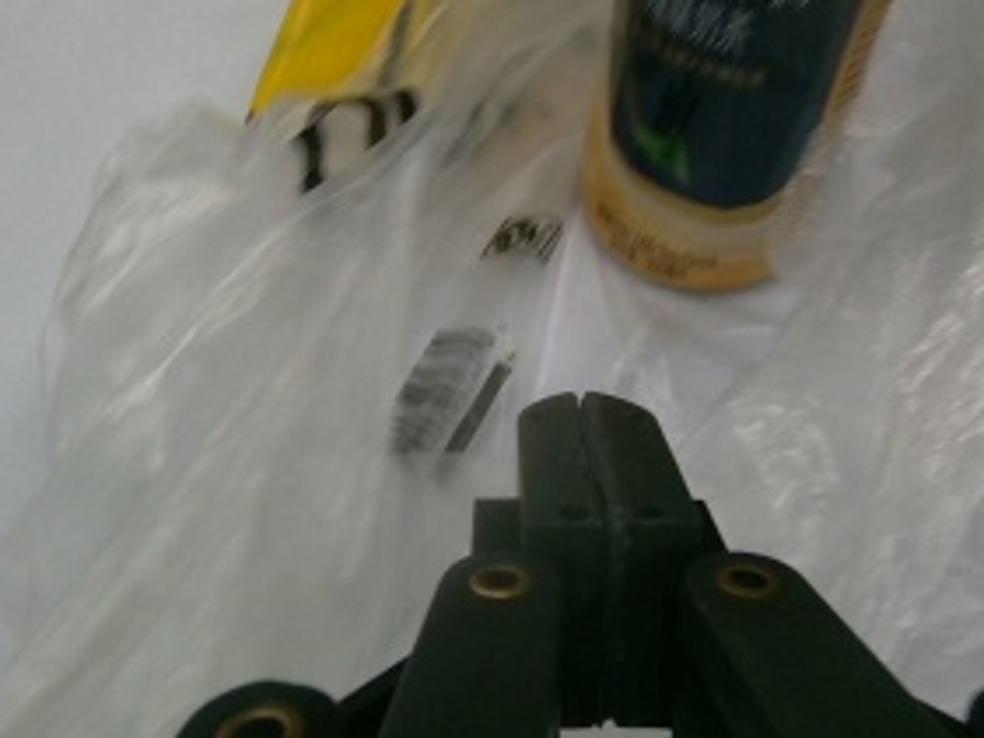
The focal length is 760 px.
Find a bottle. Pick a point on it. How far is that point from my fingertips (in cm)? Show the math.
Where the fingertips would meet: pixel (572, 460), depth ≈ 11.4 cm
Bottle: pixel (719, 131), depth ≈ 14.5 cm
Ahead = object depth − fingertip depth = 14.5 − 11.4 = 3.1 cm
Right of the fingertips ≈ 3.1 cm
Down from the fingertips ≈ -6.1 cm
Straight-line distance = √(ahead² + right² + down²) = √(3.1² + 3.1² + (-6.1)²) = 7.5 cm
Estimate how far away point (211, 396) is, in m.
0.181
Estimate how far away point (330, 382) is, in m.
0.183
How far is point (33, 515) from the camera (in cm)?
17.1
